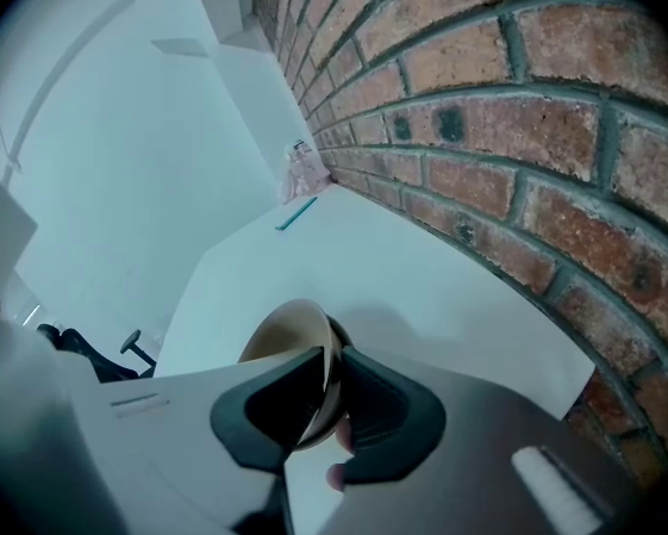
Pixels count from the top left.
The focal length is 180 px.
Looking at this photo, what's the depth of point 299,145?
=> 0.474 metres
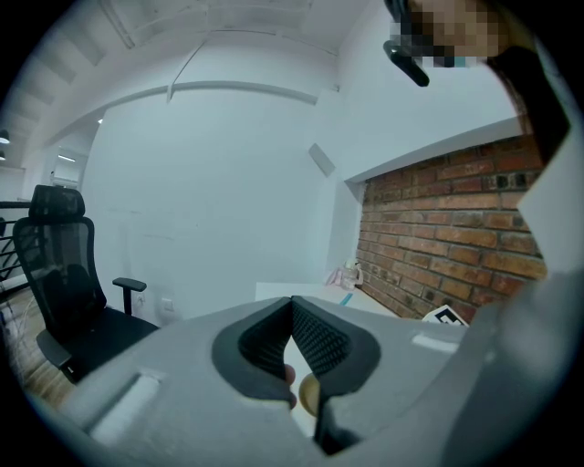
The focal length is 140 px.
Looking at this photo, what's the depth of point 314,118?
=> 0.831 metres
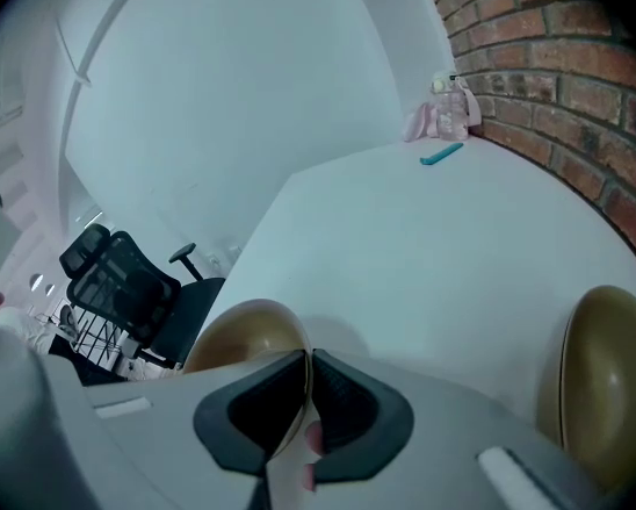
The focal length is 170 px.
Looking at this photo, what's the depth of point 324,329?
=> 0.148 metres
